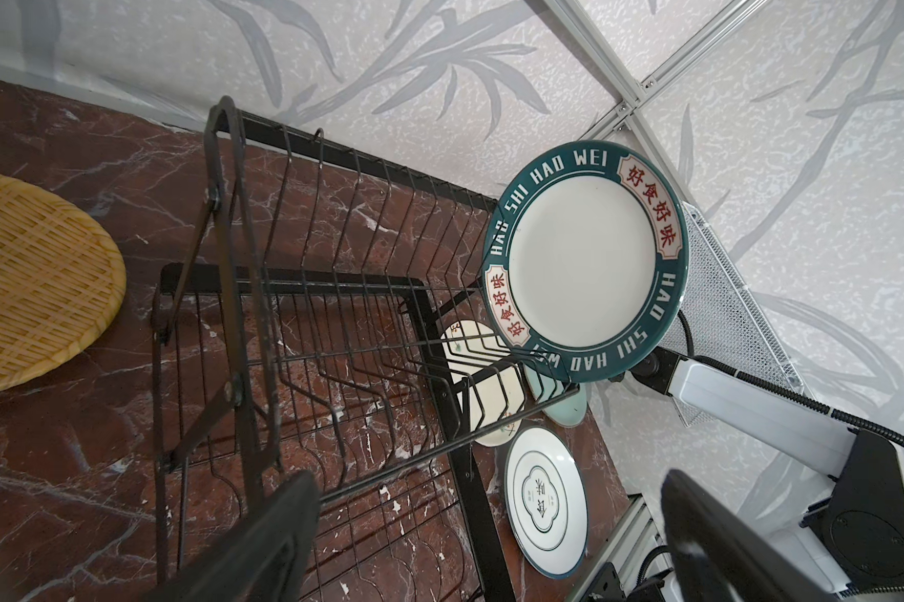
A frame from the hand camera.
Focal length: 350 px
need to line the fingers up with the orange woven-look plate near <83, 272>, which way, left or right?
Answer: left
11 cm forward along the gripper axis — would that still leave it short of the orange woven-look plate near <83, 272>? Reply YES or NO.
Answer: YES.
